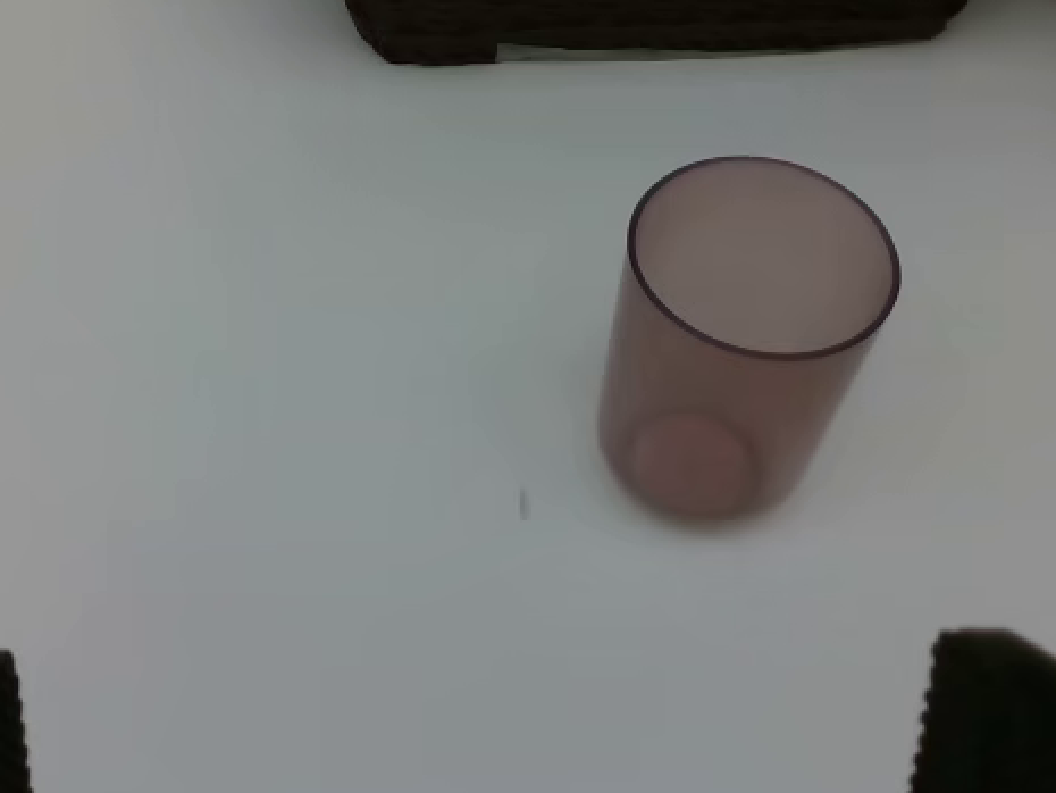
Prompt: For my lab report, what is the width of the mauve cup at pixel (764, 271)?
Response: 6.3 centimetres

